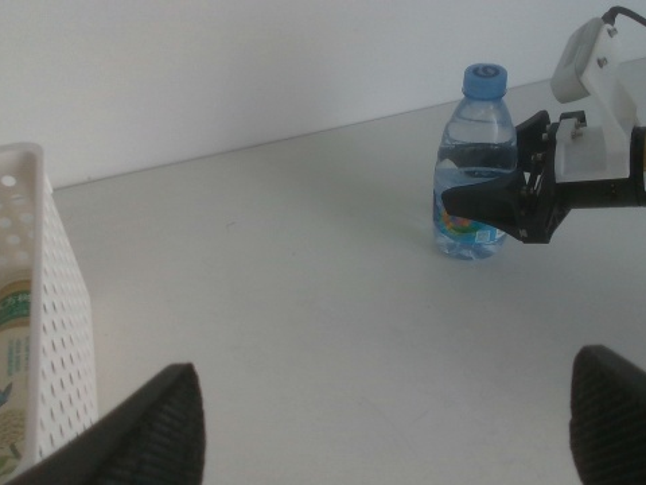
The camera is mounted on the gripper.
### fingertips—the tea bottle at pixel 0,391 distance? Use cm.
34.5

